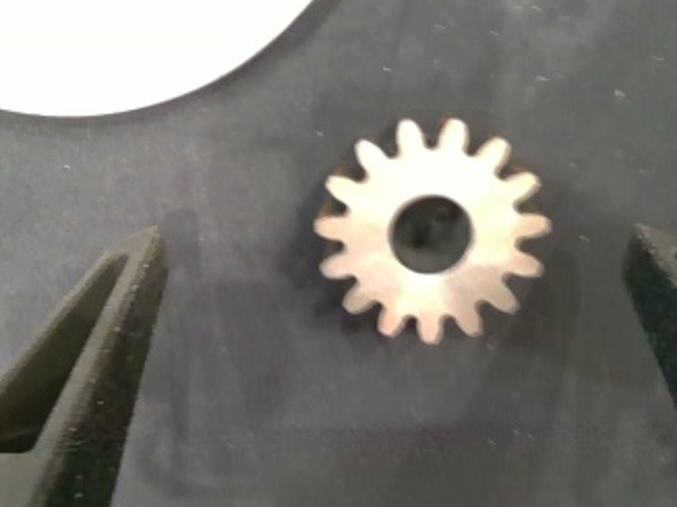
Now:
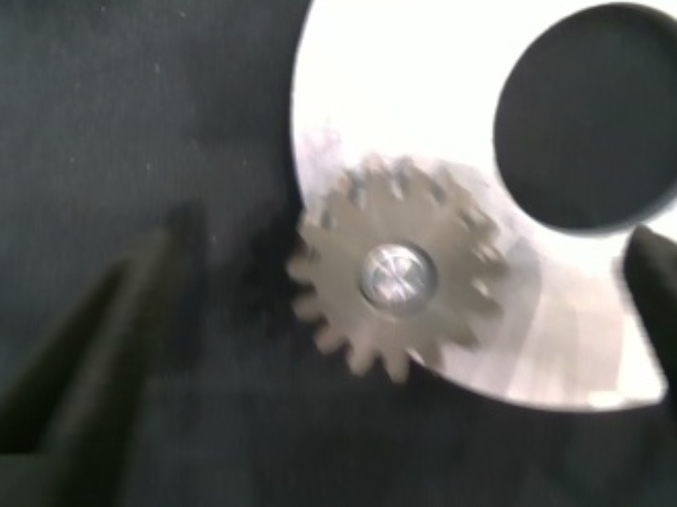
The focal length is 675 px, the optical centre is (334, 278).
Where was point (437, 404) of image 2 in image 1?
[20, 147]
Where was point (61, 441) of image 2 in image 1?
on the gripper
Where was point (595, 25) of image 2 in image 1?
out of view
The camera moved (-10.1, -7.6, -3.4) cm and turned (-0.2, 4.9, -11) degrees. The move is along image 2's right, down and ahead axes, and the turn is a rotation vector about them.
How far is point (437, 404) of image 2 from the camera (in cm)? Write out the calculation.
Same point in image 1: (20, 147)
Lens distortion: small
Without the rotation = (20, 147) rotated by (0.2, -4.9, 11) degrees = (-20, 73)
Parallax in x = -20 - 437 = -457 px
Pixels from centre = -20 - 334 = -354 px
Depth = (focal length · move right - pixels from centre · move ahead) / parallax = (675 · (-10.1) - (-354) · (-3.4)) / (-457) = (-6817.5 - 1203.6) / (-457) = -8021.1 / (-457) = 17.6 cm
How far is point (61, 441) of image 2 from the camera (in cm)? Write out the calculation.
Same point in image 1: it moves with the camera, so can't triangulate
Depth ≈ 8.1 cm
